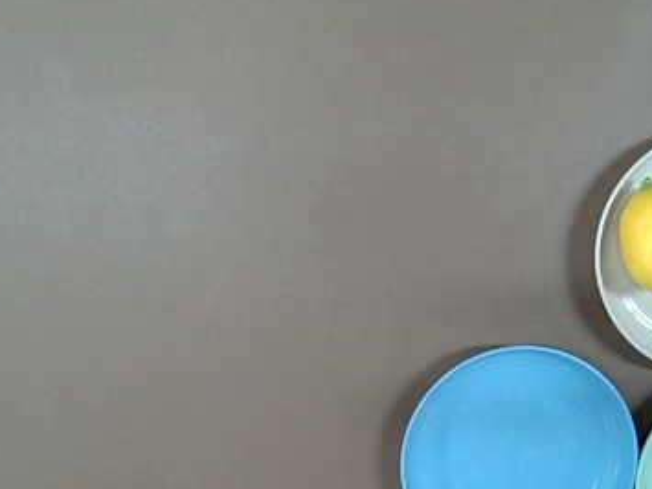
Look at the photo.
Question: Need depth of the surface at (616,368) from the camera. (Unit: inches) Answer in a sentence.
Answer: The camera is separated from the surface at (616,368) by 23in.

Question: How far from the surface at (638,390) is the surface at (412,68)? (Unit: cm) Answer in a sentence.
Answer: The 3D distance between the surface at (412,68) and the surface at (638,390) comes to 33cm.

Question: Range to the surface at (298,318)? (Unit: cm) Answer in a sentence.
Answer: In camera coordinates, the surface at (298,318) has a depth of 59cm.

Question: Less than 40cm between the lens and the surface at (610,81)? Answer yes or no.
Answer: No.

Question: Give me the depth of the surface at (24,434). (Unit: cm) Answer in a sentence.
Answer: The range from the camera to the surface at (24,434) is 59cm.

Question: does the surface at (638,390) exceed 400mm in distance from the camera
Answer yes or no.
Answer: Yes.

